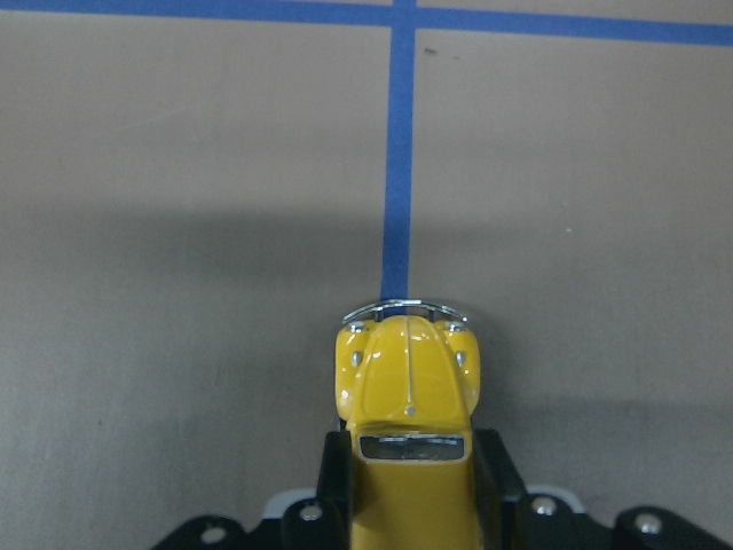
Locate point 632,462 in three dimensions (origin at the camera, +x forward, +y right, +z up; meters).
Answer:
(0.186, 0.092, -0.065)

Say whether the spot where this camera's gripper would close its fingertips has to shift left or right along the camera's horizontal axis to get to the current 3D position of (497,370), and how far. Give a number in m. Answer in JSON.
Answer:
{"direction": "right", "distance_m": 0.034}

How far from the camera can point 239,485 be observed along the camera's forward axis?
0.598 ft

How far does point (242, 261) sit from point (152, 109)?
72 millimetres

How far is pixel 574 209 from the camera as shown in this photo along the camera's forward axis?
8.06 inches

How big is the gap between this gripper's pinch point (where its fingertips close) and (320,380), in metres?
0.047

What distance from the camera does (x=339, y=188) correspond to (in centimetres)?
20.4

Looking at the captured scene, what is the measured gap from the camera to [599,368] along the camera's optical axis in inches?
7.59

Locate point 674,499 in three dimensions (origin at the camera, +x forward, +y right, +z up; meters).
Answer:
(0.184, 0.106, -0.077)

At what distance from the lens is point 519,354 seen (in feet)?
0.634

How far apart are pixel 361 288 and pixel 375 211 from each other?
30 millimetres

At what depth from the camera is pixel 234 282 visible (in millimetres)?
196

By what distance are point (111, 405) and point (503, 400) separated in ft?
0.455

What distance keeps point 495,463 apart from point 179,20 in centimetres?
20.6

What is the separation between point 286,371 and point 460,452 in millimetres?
74

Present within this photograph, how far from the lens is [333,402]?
0.618 ft

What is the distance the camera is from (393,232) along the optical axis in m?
0.201

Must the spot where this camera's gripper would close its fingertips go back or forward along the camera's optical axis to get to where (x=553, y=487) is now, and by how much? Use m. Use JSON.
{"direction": "forward", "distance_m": 0.022}

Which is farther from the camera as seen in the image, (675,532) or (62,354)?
(62,354)

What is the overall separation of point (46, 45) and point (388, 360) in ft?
0.626

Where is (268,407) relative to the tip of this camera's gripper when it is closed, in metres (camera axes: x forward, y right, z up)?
(0.027, -0.048, 0.011)

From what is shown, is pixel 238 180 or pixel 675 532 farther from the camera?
pixel 238 180

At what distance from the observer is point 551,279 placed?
0.199 meters

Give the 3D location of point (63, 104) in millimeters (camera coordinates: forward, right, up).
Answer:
(209, -121, 68)

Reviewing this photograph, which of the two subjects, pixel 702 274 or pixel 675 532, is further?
pixel 702 274
